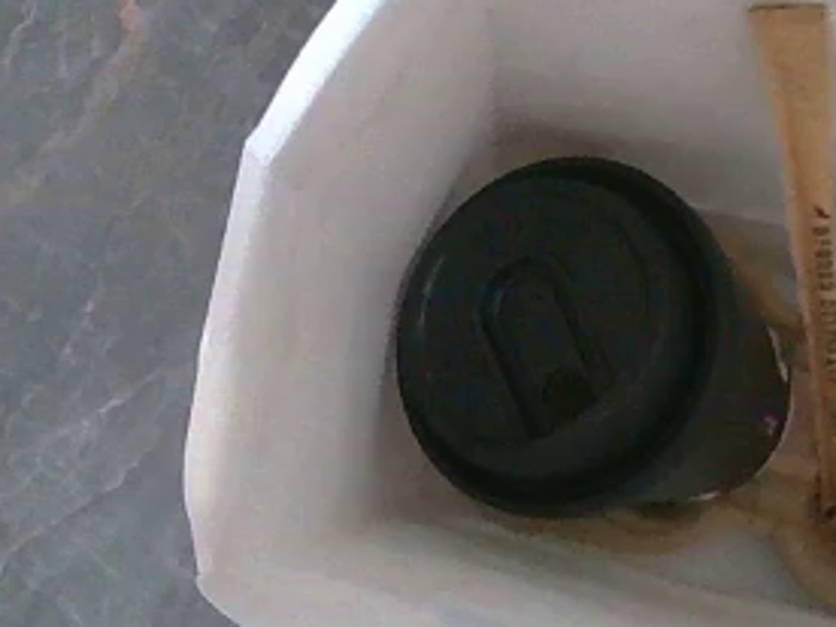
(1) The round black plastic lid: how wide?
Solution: roughly 7.4 cm
